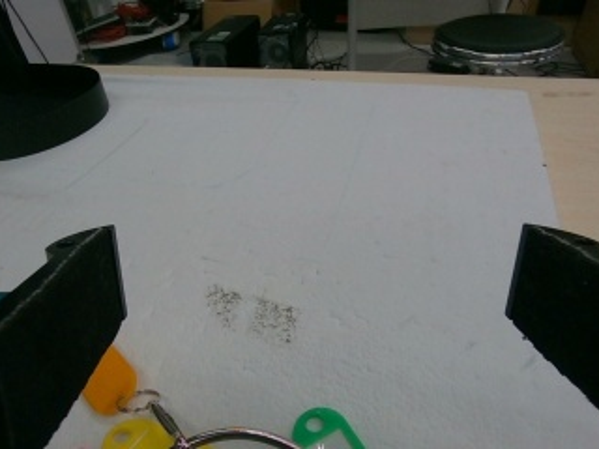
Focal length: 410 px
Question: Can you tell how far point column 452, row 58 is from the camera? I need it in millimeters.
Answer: 1145 mm.

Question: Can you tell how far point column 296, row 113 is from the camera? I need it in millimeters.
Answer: 369 mm.

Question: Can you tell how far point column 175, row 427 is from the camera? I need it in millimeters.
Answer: 154 mm.

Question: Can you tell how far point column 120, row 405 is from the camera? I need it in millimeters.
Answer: 162 mm.

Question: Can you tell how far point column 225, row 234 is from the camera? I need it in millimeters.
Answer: 247 mm.

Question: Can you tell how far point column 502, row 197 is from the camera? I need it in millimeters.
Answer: 265 mm.

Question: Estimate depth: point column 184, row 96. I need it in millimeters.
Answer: 416 mm.

